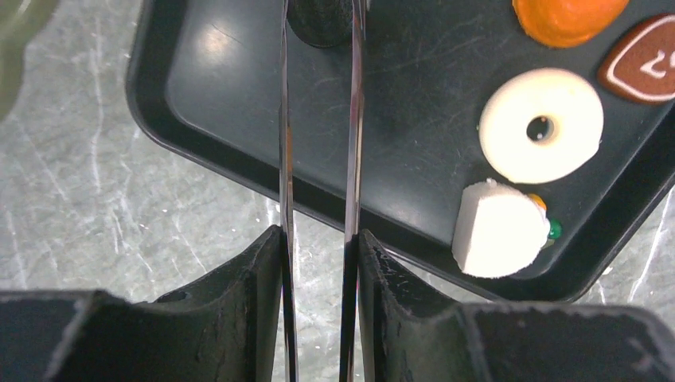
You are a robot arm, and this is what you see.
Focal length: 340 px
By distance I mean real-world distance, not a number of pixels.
[request] How far is the spot at pixel [247, 101] located from the spot at pixel [61, 105]? Roughly is fine. Tell me briefly.
[reply] Roughly 0.15m.
[request] What distance is the spot at pixel [232, 231] from the camera at? Roughly is fine. Tell me briefly.
[reply] Roughly 0.28m from the viewpoint.
[request] Estimate how far from the lens the spot at pixel [493, 26] is. Roughly is fine. Tell me briefly.
[reply] Maybe 0.21m.
[request] depth of the spot at pixel [61, 105]
Roughly is fine. Answer in a sentence.
[reply] The depth is 0.26m.
[request] Which of the two, the spot at pixel [200, 360] or the spot at pixel [247, 101], is further from the camera? Answer in a sentence.
[reply] The spot at pixel [247, 101] is further away.
[request] Find the distance between the spot at pixel [363, 91] and the camera. Roughly is fine. Answer in a sentence.
[reply] I'd say 0.23m.
